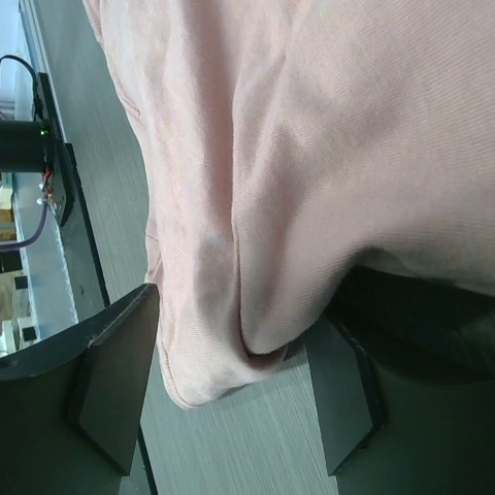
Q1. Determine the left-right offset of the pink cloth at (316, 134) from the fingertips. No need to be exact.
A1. Right: 1 inch

